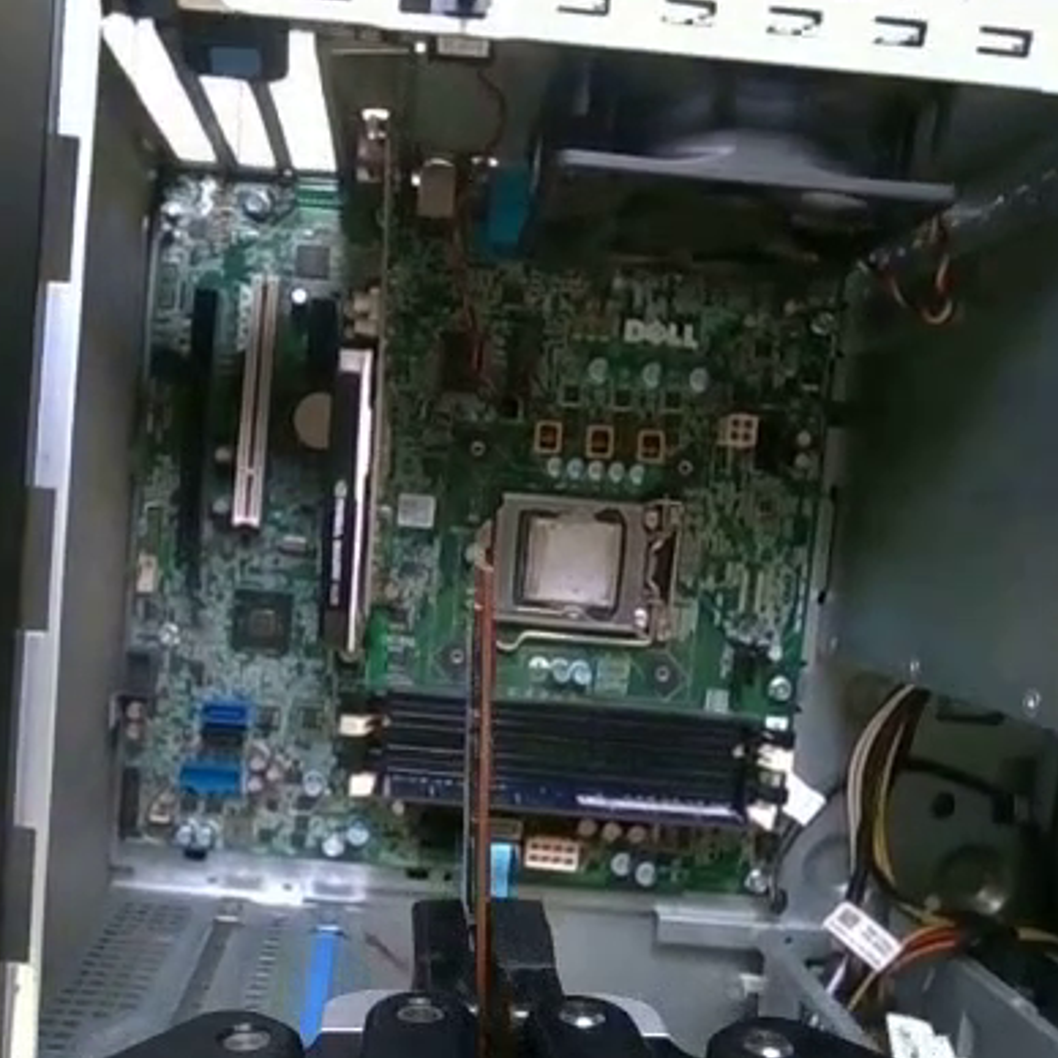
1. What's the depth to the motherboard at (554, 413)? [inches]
roughly 15.2 inches
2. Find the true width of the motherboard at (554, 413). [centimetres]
roughly 24.5 centimetres
